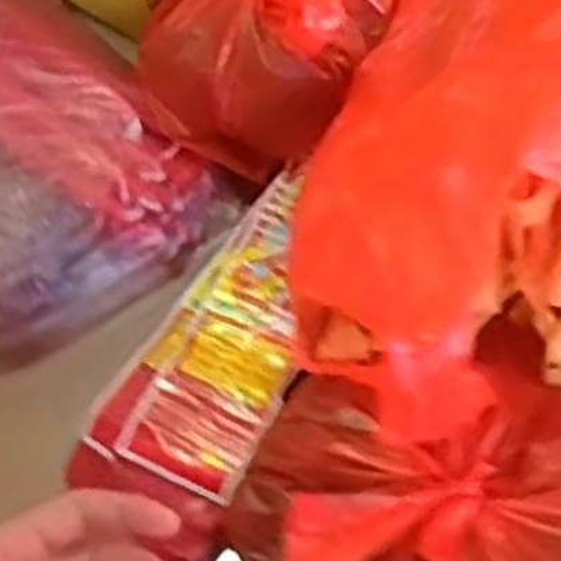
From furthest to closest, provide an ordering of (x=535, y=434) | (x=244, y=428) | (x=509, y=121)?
(x=244, y=428) > (x=535, y=434) > (x=509, y=121)

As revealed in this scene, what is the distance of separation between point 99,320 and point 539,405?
24.3 cm

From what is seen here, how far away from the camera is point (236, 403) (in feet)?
1.796

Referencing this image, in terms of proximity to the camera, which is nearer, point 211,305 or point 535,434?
point 535,434

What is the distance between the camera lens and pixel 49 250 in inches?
22.38

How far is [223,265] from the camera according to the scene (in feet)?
1.898

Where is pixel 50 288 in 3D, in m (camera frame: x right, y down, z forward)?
(-0.116, 0.005, 0.576)

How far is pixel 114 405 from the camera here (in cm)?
55.2

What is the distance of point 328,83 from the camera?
576 millimetres

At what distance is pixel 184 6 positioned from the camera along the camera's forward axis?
1.932 feet

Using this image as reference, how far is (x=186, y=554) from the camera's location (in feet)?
1.709

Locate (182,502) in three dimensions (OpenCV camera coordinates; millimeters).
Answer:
(-46, 105, 529)

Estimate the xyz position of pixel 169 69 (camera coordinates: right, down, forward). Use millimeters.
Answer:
(-57, -109, 587)

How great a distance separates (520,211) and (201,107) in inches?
6.96

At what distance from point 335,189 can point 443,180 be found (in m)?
0.074

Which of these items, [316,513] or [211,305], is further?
[211,305]

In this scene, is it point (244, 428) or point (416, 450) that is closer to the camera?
point (416, 450)

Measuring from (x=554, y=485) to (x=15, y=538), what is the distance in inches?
8.85

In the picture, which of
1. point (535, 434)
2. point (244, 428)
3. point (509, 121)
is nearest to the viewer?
point (509, 121)

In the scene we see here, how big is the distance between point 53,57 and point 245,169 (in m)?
0.118

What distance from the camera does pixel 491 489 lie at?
46.7cm

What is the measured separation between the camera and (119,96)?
0.619m
